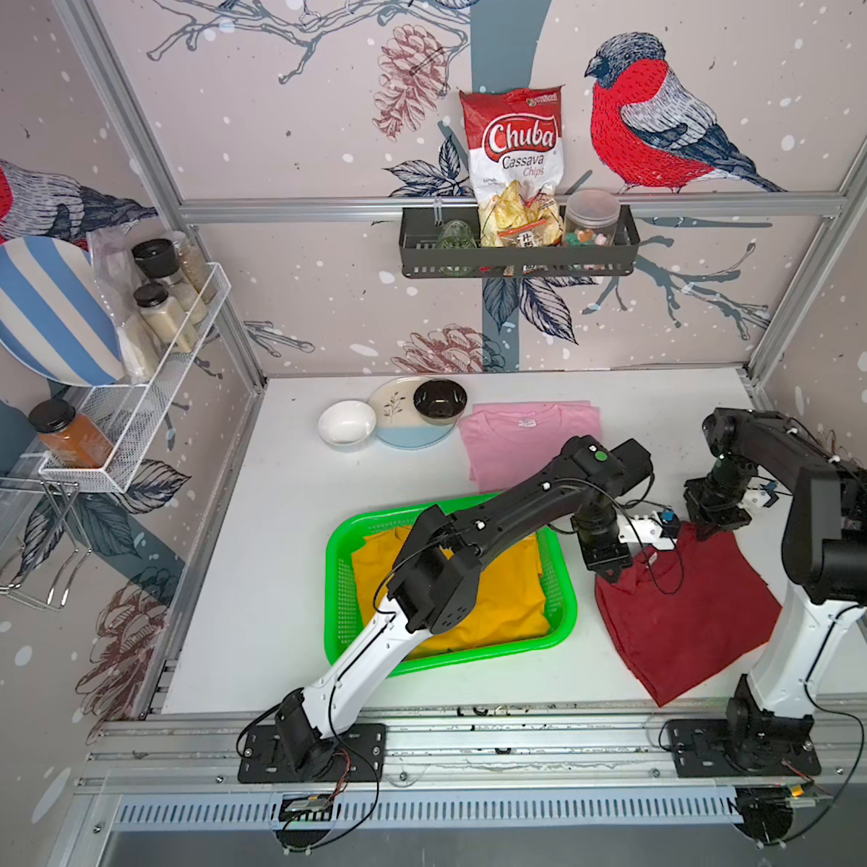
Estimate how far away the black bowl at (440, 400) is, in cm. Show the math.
Endpoints: (412, 400), (468, 400)
Physical size ≈ 11.8 cm
Size in the image = 468 − 412 = 56 px
Focal length ≈ 530 px
Depth = focal length × physical size / size in the image = 530 × 11.8 / 56 = 111.7 cm
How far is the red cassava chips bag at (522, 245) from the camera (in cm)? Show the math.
Endpoints: (482, 246), (563, 244)
Physical size ≈ 14.3 cm
Size in the image = √((563 − 482)² + (246 − 244)²) = 81 px
Depth = focal length × physical size / size in the image = 530 × 14.3 / 81 = 93.6 cm
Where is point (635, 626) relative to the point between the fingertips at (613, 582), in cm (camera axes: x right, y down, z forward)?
3.7, 7.3, 1.0
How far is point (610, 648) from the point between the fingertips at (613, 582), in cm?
10.8
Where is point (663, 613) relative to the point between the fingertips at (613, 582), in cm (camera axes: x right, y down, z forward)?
9.1, 6.2, 3.3
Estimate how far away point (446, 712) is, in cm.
80.2
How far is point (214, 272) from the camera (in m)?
0.897
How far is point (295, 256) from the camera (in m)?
1.060
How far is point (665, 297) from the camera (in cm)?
116.4
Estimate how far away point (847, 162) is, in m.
0.916
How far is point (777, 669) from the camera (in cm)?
62.3
